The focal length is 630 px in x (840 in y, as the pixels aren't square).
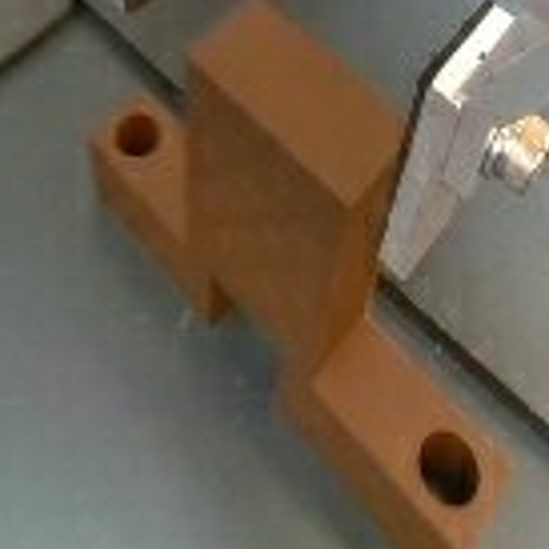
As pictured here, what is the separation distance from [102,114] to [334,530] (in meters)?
0.178

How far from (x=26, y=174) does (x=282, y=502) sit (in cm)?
15.7

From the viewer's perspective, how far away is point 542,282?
0.240 meters

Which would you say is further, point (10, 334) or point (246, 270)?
point (10, 334)

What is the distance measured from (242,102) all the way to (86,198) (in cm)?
13.1

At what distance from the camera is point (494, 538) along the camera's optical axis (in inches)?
8.96

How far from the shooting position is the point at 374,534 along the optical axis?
0.224 meters

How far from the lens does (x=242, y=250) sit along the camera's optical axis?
20.3 centimetres

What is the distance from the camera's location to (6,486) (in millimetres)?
216

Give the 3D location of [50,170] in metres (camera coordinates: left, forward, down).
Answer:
(0.103, 0.278, -0.036)

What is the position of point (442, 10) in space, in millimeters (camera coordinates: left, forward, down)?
(-66, 249, -79)

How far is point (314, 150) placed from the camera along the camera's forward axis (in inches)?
6.36

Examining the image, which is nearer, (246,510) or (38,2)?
(246,510)

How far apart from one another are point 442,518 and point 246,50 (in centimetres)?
12.1

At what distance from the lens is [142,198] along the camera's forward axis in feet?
0.784

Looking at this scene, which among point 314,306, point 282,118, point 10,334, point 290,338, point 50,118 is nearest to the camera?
point 282,118

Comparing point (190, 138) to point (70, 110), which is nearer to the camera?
point (190, 138)

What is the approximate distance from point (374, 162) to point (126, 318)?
0.418 ft

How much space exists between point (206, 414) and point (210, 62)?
105 millimetres

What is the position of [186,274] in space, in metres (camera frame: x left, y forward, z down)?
(0.035, 0.245, 0.000)

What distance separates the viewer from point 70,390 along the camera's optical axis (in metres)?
0.233

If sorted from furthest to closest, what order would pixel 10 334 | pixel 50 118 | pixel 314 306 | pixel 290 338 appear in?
1. pixel 50 118
2. pixel 10 334
3. pixel 290 338
4. pixel 314 306

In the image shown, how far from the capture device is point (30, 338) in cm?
24.1
